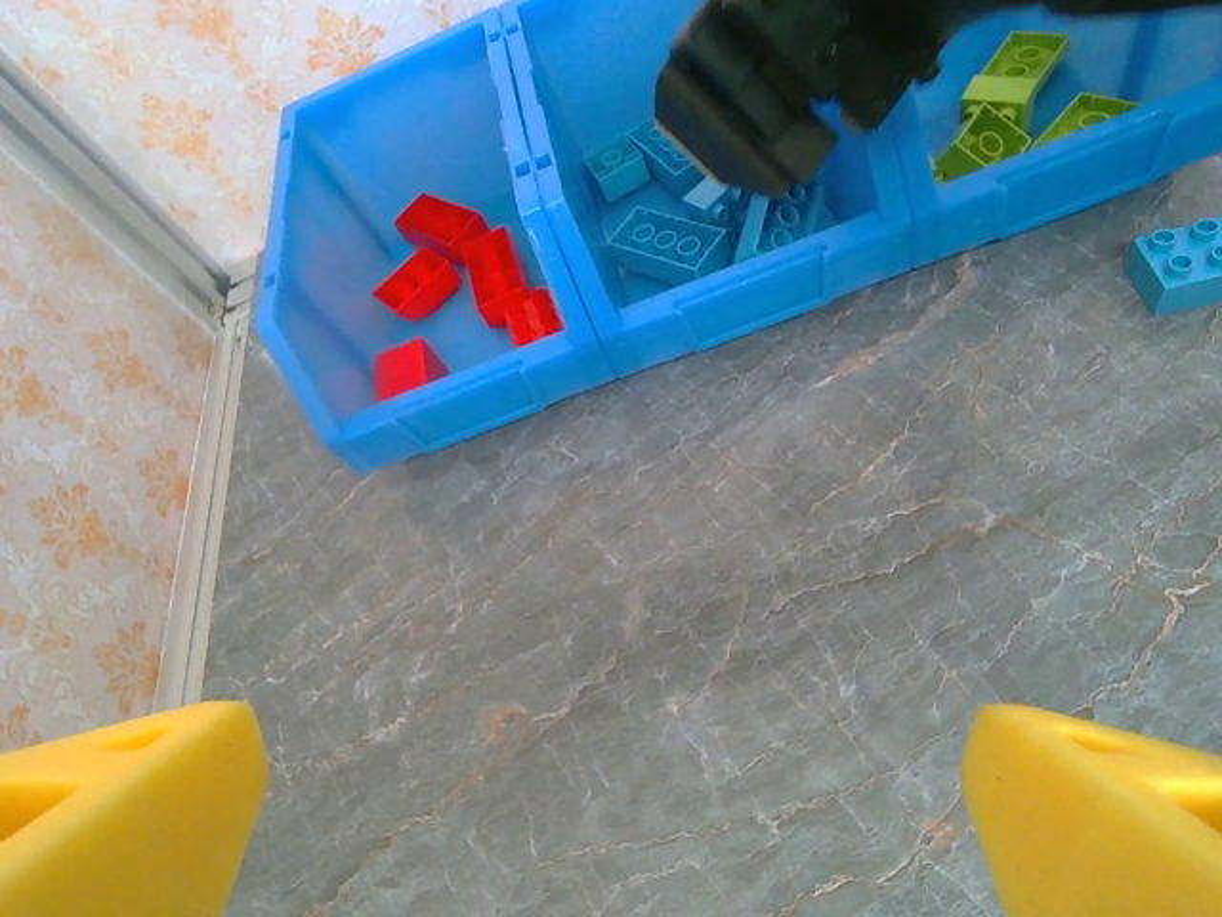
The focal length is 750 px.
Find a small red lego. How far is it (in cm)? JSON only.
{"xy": [405, 367], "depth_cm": 42.6}
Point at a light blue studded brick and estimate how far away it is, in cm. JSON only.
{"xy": [617, 167], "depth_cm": 47.4}
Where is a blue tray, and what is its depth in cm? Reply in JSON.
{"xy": [541, 81], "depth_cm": 42.5}
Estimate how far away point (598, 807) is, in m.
0.30
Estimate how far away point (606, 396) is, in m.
0.41
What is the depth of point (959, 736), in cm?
27.5
